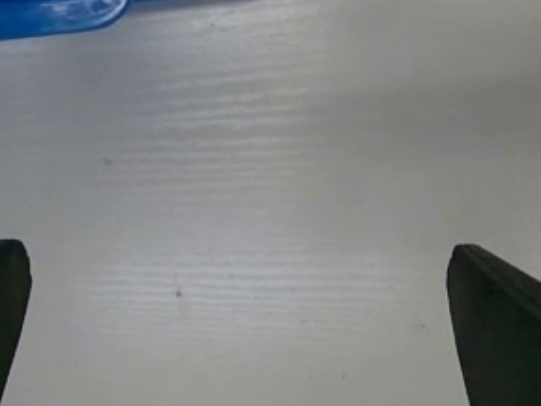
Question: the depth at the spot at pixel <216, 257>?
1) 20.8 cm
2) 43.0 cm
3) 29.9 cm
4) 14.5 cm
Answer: 3

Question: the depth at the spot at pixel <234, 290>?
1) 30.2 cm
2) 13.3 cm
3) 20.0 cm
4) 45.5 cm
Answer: 1

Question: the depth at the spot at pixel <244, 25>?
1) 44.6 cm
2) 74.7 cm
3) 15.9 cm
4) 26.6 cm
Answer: 4

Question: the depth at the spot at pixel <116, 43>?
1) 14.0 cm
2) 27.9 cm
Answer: 2

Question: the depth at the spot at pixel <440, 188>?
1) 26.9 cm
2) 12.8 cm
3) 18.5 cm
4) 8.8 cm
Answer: 1

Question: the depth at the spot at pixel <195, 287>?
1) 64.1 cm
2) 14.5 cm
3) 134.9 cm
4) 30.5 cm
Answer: 4

